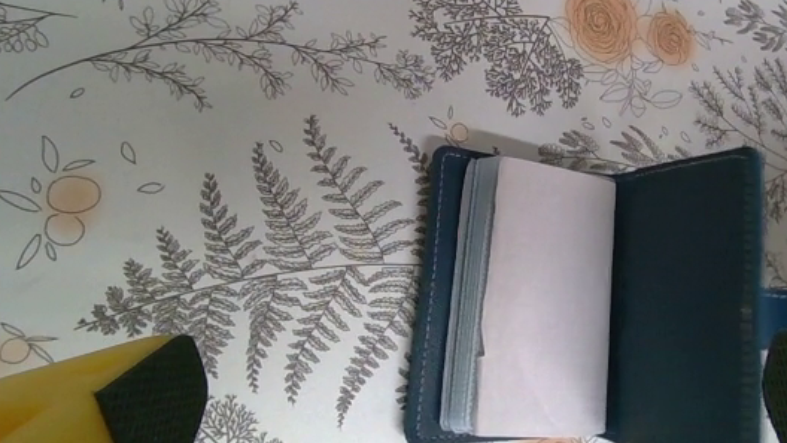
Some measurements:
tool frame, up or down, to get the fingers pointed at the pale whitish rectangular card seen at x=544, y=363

down

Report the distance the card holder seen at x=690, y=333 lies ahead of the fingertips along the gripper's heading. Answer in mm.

71 mm

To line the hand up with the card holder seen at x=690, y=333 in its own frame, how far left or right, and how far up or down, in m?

0.068 m to the right, 0.062 m down

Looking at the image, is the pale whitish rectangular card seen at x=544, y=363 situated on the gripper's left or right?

right

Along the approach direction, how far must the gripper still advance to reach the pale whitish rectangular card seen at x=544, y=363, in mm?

81 mm

